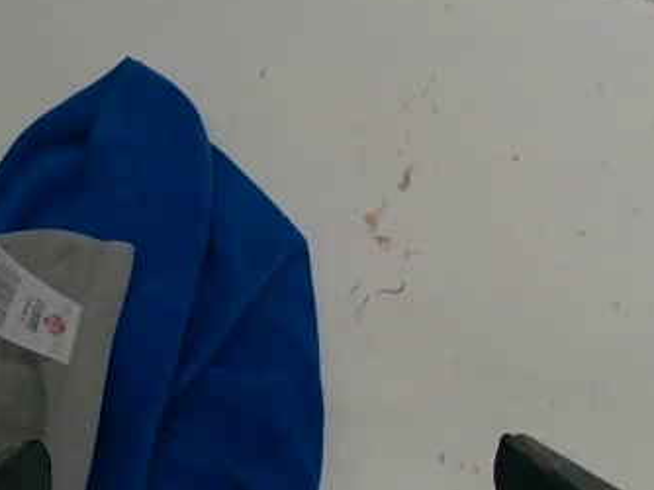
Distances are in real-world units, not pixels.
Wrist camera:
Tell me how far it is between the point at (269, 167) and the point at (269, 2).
I'd say 11.0 centimeters.
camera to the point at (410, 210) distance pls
Looks like 42.5 centimeters.
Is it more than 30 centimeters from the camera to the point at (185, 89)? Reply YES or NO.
YES
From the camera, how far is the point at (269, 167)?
Depth: 42.2 centimeters.
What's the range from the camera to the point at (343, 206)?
It's about 42.0 centimeters away.
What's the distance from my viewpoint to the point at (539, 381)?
About 39.6 centimeters from the camera.
